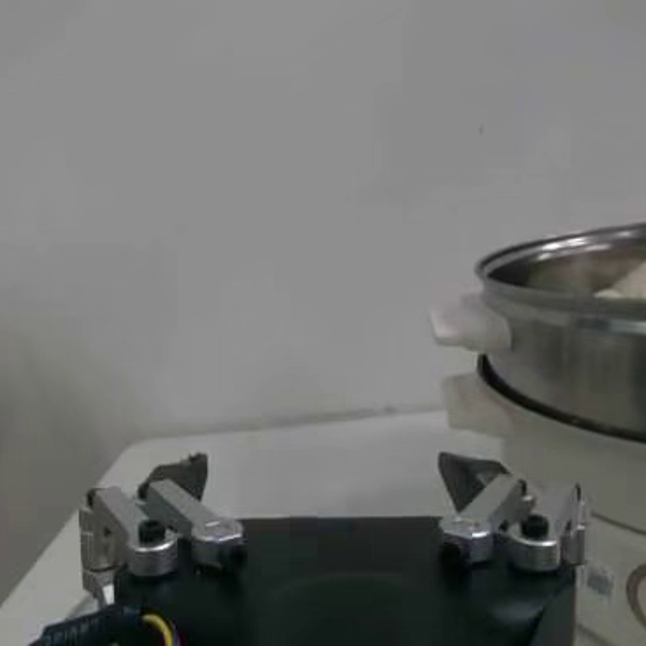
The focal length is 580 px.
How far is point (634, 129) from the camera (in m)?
0.617
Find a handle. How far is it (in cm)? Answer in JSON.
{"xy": [467, 323], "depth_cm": 36.6}
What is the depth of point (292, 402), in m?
0.741
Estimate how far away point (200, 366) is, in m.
0.741
